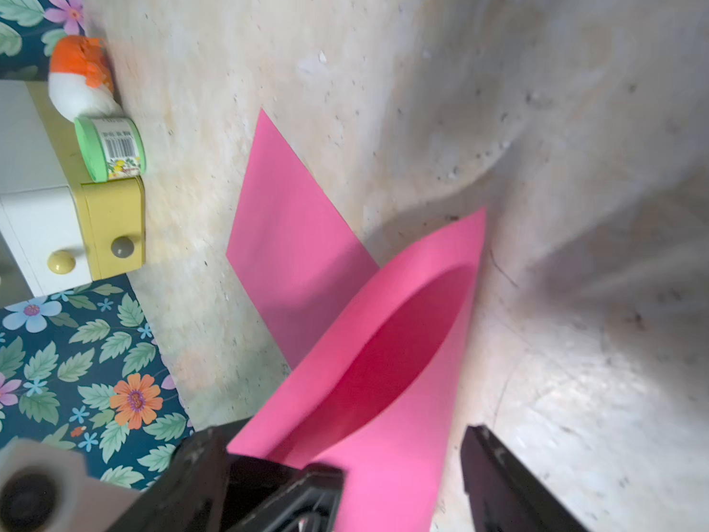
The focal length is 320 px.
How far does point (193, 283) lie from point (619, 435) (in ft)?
1.31

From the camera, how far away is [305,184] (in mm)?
183

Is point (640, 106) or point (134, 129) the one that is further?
point (134, 129)

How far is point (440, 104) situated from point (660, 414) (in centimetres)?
11.5

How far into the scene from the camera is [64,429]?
58.4cm

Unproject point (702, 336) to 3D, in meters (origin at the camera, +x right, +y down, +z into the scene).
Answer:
(0.091, 0.017, 0.090)

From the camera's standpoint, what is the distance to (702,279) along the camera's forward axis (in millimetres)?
87

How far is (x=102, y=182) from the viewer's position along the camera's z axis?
0.39 meters

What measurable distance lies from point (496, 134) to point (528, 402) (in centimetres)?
9.5

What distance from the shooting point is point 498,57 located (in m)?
0.10

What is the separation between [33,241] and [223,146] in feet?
1.05

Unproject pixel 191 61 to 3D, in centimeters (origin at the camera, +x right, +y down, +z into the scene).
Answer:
(-12.5, -14.6, 23.5)

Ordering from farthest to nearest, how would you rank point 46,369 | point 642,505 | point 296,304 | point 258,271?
point 46,369 > point 258,271 > point 296,304 > point 642,505

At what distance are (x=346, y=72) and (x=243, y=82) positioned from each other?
9.0cm

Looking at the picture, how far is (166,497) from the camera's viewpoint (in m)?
0.07

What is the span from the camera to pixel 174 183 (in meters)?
0.34

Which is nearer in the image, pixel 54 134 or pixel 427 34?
pixel 427 34

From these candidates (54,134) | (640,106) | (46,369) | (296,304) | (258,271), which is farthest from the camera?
(46,369)

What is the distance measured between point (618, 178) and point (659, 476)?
0.09 m

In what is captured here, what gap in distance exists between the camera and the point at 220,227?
0.929 feet

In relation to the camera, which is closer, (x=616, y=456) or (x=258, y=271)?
(x=616, y=456)

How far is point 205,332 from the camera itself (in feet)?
1.34

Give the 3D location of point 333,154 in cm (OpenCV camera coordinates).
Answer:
(-1.1, -5.3, 16.1)
